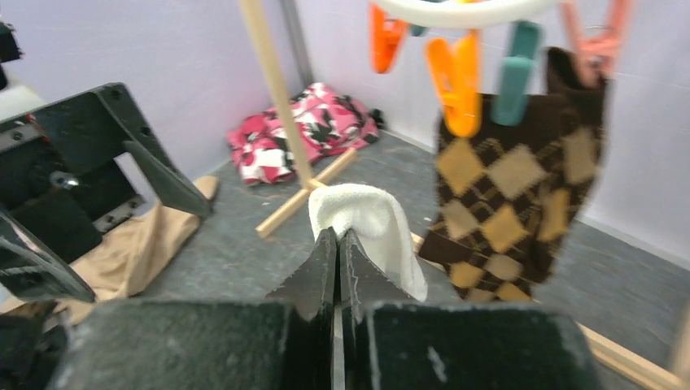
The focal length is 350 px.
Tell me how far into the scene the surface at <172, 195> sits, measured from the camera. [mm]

Somewhere near 268 mm.

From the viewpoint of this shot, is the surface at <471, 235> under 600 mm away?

Yes.

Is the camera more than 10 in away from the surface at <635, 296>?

Yes.

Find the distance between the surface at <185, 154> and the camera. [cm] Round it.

The camera is 84 cm from the surface at <185, 154>.

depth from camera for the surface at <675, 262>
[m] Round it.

Approximately 0.51 m.

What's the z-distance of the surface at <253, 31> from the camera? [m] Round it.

I'd estimate 0.48 m.

